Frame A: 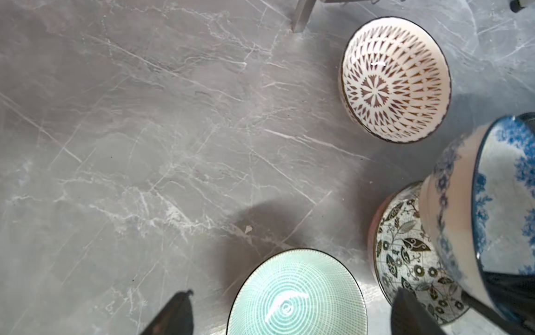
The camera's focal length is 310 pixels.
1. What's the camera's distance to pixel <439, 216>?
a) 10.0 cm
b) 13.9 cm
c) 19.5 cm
c
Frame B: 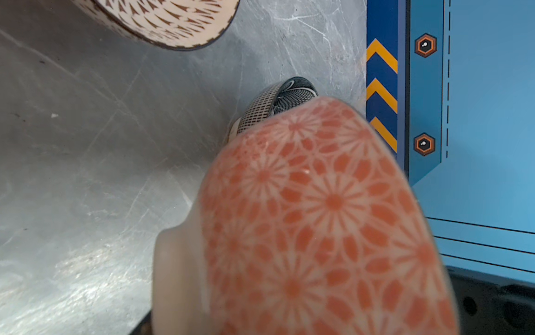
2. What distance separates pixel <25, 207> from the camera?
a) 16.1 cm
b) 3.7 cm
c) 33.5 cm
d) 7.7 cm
a
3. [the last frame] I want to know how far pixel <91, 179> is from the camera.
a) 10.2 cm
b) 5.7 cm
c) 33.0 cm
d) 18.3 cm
d
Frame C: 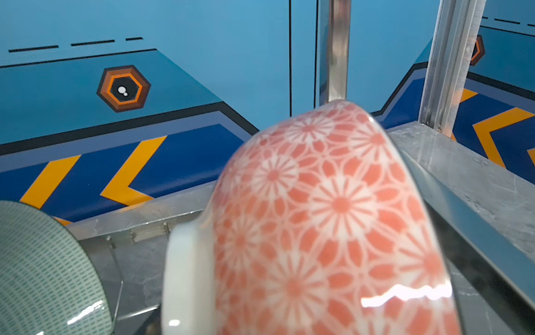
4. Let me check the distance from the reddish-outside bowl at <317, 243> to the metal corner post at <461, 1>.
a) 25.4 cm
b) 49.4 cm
b
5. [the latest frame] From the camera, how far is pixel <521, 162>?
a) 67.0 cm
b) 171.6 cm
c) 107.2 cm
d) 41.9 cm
d
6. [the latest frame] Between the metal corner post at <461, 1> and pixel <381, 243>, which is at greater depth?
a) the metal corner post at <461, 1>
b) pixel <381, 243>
a
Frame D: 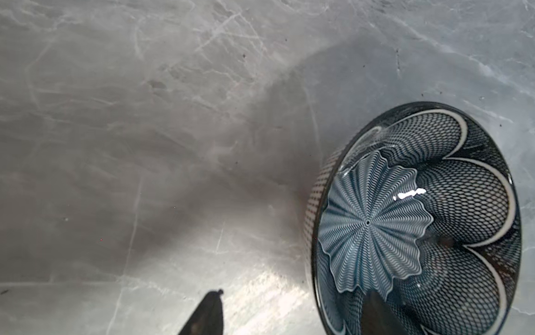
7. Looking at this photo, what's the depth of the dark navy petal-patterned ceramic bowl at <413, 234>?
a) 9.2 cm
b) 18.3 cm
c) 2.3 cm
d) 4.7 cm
b
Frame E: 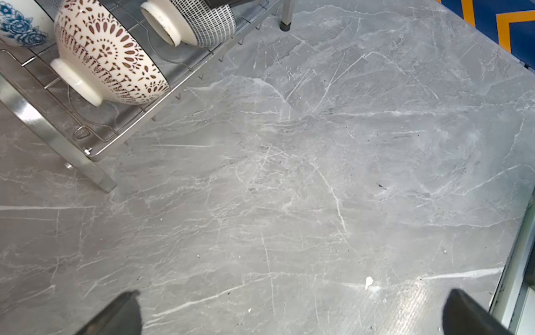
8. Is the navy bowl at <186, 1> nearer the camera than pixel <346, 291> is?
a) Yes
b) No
a
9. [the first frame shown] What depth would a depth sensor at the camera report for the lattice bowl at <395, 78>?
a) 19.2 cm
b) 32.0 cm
b
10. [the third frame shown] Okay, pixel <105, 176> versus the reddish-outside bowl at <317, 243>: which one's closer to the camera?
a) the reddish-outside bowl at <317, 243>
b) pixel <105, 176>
a
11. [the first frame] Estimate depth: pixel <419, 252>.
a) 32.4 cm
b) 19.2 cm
a
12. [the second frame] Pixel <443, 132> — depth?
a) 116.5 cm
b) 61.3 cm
b
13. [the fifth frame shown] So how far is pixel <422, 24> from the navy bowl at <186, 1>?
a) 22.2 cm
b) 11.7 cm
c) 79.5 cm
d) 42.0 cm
d
